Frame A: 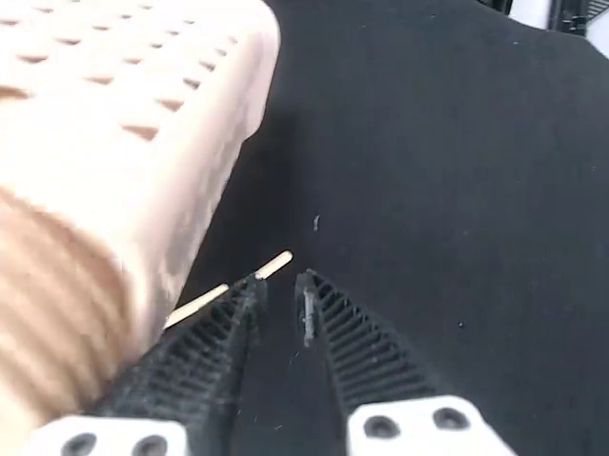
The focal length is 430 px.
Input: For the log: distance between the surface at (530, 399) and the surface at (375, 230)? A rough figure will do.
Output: About 5 inches.
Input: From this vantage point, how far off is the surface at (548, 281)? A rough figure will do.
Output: About 10 inches.
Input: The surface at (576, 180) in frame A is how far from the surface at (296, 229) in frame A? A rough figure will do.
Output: About 7 inches.
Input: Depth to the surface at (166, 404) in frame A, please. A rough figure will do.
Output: About 3 inches.
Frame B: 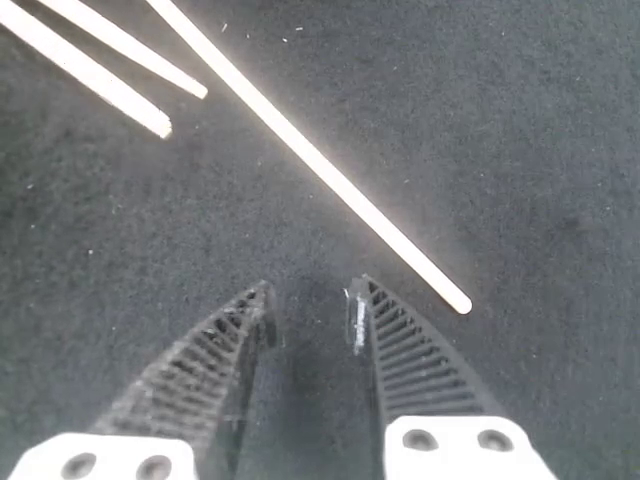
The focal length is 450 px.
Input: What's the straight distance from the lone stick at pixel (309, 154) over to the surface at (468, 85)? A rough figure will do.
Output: About 3 inches.
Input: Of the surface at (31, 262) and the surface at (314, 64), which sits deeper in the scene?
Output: The surface at (314, 64).
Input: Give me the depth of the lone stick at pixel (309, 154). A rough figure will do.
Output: About 6 inches.
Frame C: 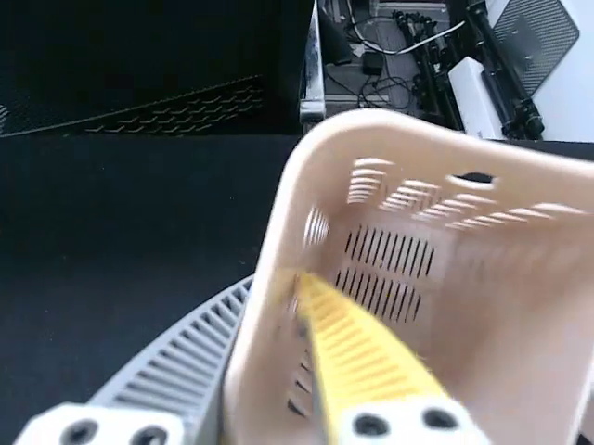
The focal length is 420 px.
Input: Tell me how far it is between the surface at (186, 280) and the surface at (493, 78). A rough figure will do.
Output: About 47 inches.
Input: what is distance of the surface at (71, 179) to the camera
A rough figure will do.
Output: About 10 inches.
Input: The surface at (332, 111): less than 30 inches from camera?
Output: No.
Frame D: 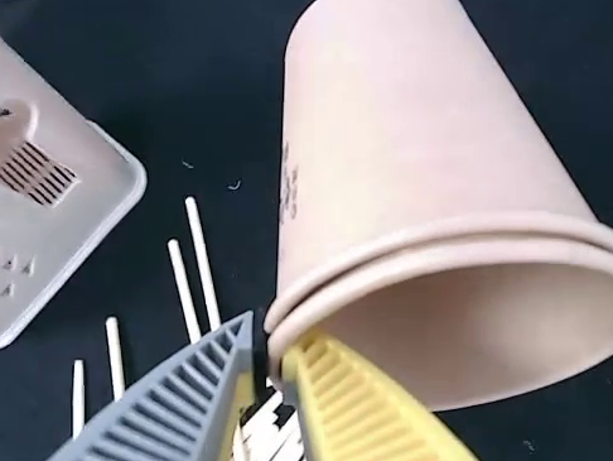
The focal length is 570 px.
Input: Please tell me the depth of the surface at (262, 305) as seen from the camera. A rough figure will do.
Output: About 13 inches.
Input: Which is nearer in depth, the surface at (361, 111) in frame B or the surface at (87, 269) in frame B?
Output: The surface at (87, 269) in frame B.
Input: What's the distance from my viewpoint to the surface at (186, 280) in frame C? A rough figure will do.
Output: About 9 inches.
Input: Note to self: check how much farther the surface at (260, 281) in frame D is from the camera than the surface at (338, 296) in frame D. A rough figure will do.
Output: About 9 inches.
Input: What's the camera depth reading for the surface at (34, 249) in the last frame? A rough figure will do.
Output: About 12 inches.
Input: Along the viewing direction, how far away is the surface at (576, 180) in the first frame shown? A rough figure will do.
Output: About 10 inches.
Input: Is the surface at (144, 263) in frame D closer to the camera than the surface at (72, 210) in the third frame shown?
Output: No.
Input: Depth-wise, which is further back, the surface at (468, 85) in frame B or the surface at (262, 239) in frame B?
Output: The surface at (468, 85) in frame B.
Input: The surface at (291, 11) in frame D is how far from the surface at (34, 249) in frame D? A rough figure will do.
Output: About 8 inches.
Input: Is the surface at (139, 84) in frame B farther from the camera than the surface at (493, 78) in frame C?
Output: No.
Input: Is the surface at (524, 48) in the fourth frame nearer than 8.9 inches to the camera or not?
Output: No.
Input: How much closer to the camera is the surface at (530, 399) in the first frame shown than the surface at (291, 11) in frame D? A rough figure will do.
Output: 5 inches.
